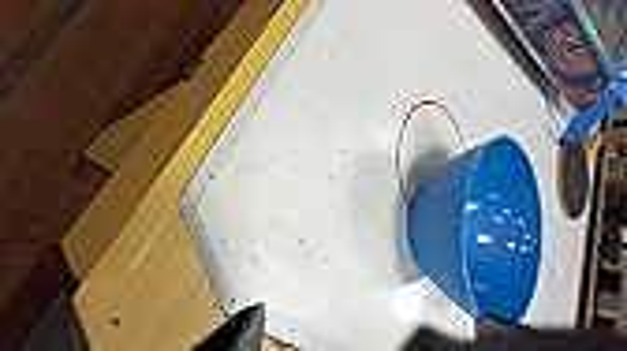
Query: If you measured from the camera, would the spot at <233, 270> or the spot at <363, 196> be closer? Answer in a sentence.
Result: That would be the spot at <233, 270>.
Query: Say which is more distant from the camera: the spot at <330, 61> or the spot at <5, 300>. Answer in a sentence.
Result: The spot at <5, 300> is more distant.
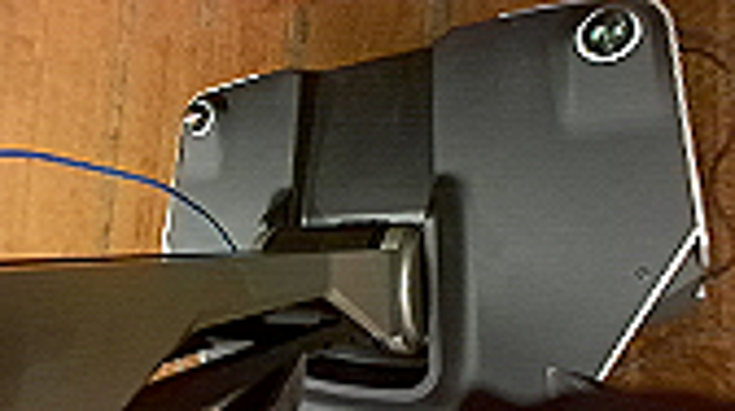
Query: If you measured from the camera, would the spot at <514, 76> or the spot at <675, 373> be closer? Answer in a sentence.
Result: That would be the spot at <514, 76>.
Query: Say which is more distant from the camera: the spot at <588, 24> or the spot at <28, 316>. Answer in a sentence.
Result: The spot at <588, 24> is more distant.
